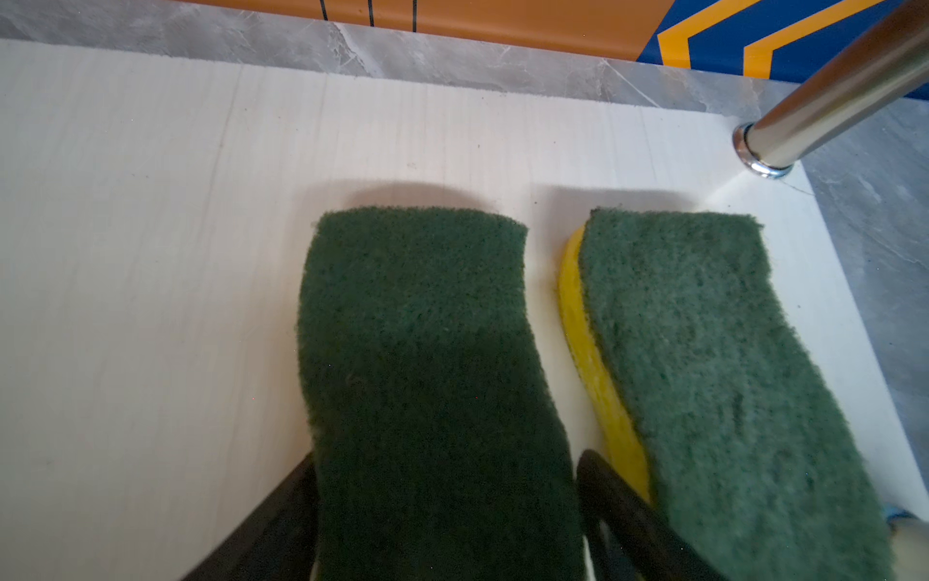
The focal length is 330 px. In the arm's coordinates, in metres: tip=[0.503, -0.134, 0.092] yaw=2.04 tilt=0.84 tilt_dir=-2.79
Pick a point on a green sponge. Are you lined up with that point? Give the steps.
Green sponge: at (432, 362)
Where the gripper would land if lowered vertically: (450, 472)
Gap right in the picture ≈ -0.007 m
Gap up in the picture ≈ 0.027 m
Picture right, in the arm's axes = (cos(yaw), sin(yaw)) = (cos(2.04), sin(2.04)) = (-0.452, 0.892)
Picture up, in the arm's axes = (-sin(yaw), cos(yaw)) = (-0.892, -0.452)
Move = gap right * picture right + gap up * picture up = -0.007 * (-0.452, 0.892) + 0.027 * (-0.892, -0.452) = (-0.021, -0.018) m
Target = tip + move = (0.503, -0.134) + (-0.021, -0.018) = (0.482, -0.152) m
Length of the move = sqrt((-0.021)^2 + (-0.018)^2) = 0.028 m
Lined up (within 0.02 m)? 0.028 >= 0.02, so no
